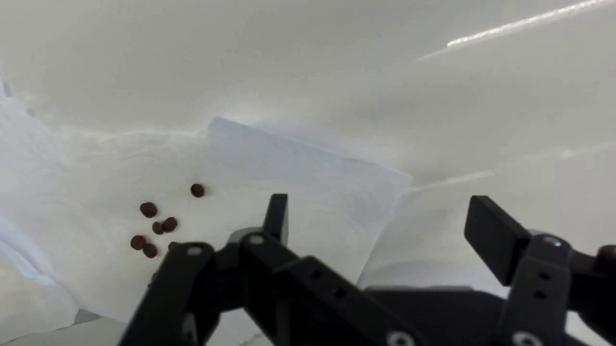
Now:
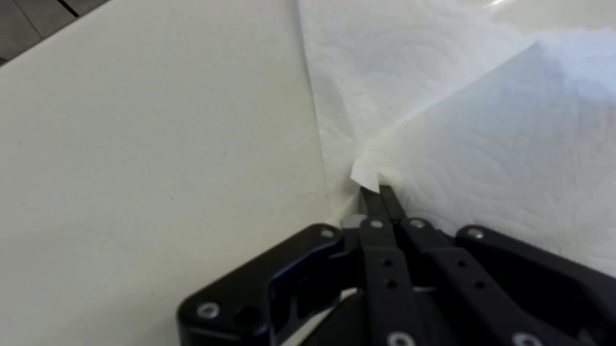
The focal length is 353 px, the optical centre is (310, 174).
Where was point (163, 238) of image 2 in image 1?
out of view
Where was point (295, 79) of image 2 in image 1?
out of view
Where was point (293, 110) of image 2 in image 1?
out of view
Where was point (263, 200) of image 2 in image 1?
out of view
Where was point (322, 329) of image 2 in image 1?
on the gripper
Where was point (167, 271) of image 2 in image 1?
out of view
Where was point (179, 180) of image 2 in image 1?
out of view
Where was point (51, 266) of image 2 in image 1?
out of view
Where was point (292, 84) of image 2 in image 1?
out of view
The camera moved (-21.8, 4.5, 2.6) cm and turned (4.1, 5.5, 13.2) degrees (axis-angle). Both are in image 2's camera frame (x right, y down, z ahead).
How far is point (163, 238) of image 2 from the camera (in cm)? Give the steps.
In image 1: out of view, so can't triangulate
Depth ≈ 17.5 cm
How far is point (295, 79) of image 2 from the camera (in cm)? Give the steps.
In image 1: out of view, so can't triangulate
Depth ≈ 15.4 cm
